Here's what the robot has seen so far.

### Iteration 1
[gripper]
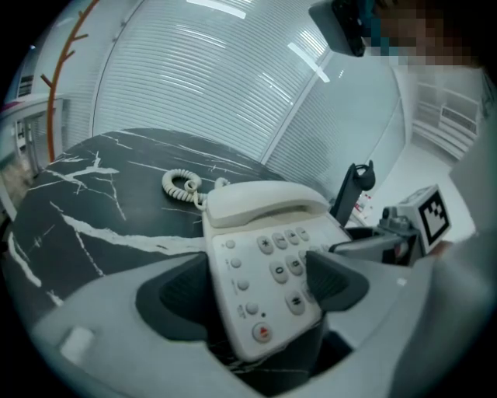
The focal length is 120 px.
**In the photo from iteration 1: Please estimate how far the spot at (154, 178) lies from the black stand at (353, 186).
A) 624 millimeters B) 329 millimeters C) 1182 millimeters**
C) 1182 millimeters


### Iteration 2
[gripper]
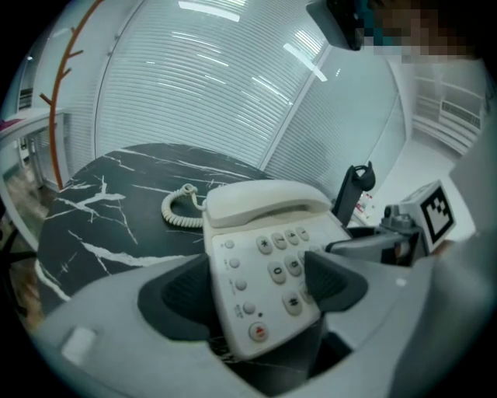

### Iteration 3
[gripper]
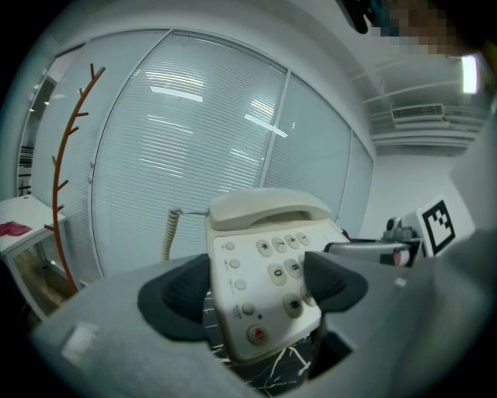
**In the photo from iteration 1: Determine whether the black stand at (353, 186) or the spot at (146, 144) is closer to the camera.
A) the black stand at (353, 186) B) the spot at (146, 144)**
B) the spot at (146, 144)

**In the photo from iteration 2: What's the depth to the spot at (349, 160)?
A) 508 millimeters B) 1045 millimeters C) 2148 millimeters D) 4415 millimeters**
B) 1045 millimeters

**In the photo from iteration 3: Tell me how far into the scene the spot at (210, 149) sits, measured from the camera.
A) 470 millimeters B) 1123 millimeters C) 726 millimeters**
C) 726 millimeters

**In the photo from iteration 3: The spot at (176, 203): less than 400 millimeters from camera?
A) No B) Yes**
A) No

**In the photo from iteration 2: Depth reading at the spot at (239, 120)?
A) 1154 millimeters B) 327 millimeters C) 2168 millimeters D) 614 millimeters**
D) 614 millimeters

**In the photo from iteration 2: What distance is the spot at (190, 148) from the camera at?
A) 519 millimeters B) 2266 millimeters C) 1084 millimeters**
A) 519 millimeters

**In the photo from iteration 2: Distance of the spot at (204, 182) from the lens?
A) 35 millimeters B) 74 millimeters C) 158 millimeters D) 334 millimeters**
D) 334 millimeters

